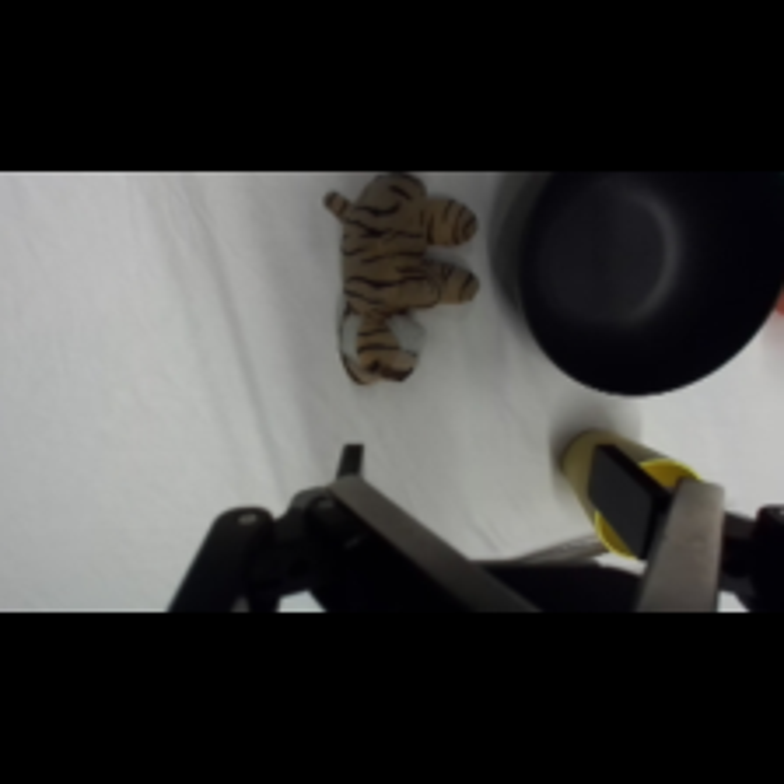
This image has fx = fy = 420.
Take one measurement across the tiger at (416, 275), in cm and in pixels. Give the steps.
True size: about 9.1 cm
Endpoints: (344, 282), (470, 271)
Apparent size = sqrt((470 - 344)^2 + (282 - 271)^2) = 126 px
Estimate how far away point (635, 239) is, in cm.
31.8
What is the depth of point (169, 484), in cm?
36.3
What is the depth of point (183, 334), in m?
0.327
